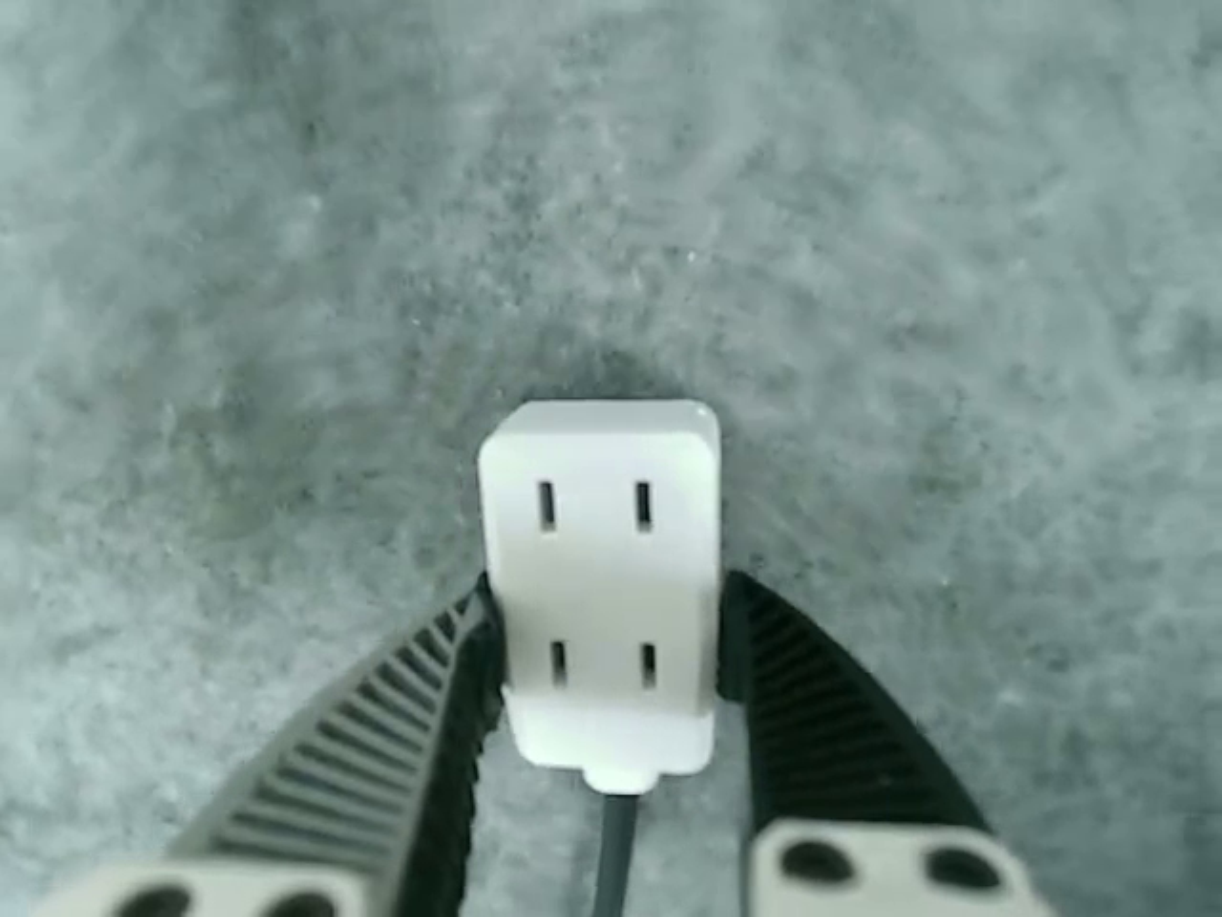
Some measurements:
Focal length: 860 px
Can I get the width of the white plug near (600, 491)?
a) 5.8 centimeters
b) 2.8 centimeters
b
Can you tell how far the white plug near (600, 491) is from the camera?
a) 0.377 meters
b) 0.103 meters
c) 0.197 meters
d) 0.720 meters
b
